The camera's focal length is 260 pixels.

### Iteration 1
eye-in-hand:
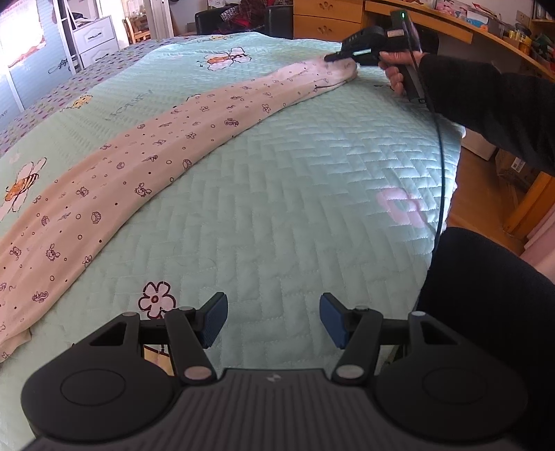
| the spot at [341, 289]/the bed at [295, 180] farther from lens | The bed at [295, 180] |
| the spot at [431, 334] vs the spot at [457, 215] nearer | The spot at [431, 334] |
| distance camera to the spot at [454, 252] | 17.9 centimetres |

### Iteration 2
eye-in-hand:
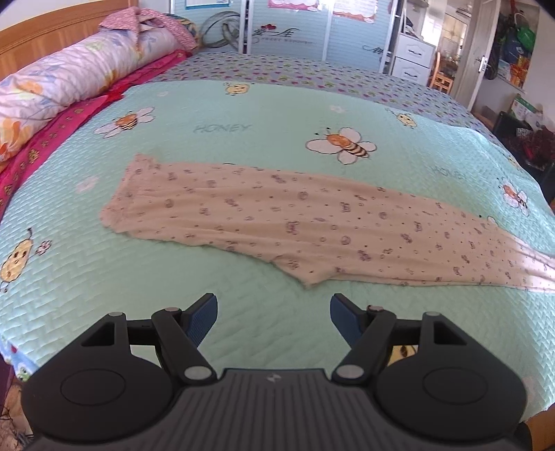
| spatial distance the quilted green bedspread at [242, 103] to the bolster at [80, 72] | 54.1 centimetres |
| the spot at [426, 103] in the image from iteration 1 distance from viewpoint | 30.7 centimetres |
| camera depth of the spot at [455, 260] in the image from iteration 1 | 17.4 centimetres |
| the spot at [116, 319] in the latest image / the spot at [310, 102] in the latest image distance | 76.2 centimetres |
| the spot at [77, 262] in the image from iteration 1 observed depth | 18.6 centimetres |
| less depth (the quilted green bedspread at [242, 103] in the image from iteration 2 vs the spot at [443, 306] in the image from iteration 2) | The spot at [443, 306] in the image from iteration 2 |
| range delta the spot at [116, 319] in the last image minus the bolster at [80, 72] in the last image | -41.3 centimetres |
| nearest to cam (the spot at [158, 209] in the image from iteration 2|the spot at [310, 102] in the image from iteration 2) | The spot at [158, 209] in the image from iteration 2 |
